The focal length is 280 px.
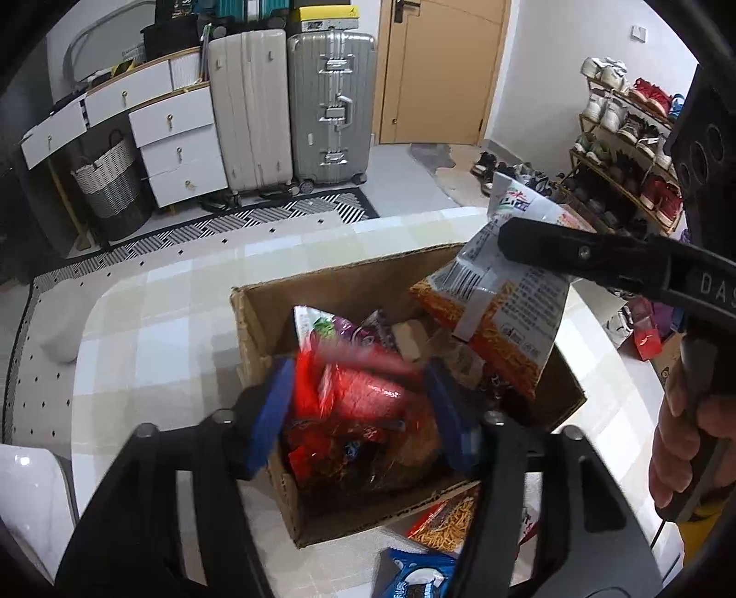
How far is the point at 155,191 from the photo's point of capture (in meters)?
0.983

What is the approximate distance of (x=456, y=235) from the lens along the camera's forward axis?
1.388 feet

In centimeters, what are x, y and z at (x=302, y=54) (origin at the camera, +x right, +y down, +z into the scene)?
(-22.1, -89.4, 78.8)

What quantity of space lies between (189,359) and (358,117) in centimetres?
118.0

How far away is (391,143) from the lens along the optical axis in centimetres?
195.2

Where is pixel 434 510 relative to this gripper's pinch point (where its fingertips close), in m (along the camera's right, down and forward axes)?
(0.062, 0.148, 0.048)

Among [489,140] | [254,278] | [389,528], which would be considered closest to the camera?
[389,528]

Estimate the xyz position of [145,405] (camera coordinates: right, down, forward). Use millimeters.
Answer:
(-223, 119, 215)

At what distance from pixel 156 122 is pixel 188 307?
1.019m

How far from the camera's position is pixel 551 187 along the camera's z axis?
1563 mm

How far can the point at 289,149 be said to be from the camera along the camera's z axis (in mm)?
1093

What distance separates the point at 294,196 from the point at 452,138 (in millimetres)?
1611

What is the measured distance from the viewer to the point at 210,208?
1.167 meters

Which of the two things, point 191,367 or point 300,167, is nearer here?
point 191,367

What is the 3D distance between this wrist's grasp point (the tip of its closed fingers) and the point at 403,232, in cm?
31.6

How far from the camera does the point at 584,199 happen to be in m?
1.308

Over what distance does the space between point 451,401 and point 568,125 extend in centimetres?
234.4

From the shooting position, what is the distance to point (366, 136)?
117.7 centimetres

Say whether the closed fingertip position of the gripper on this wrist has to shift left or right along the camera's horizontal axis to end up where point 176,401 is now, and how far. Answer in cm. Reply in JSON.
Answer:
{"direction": "left", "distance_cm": 18.4}

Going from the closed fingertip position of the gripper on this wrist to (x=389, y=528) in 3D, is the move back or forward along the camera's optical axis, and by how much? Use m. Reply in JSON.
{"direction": "forward", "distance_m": 0.043}

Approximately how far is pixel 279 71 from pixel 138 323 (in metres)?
1.024

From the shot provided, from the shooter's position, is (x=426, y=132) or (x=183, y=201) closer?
(x=183, y=201)

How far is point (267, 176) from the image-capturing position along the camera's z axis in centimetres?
115.1

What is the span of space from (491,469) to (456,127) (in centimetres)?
254.6

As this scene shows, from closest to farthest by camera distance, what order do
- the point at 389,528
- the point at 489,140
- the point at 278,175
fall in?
the point at 389,528
the point at 278,175
the point at 489,140

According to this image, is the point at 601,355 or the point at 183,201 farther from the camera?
the point at 183,201

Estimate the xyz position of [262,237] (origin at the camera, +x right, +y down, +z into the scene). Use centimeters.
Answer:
(-38.7, -21.1, 107.3)
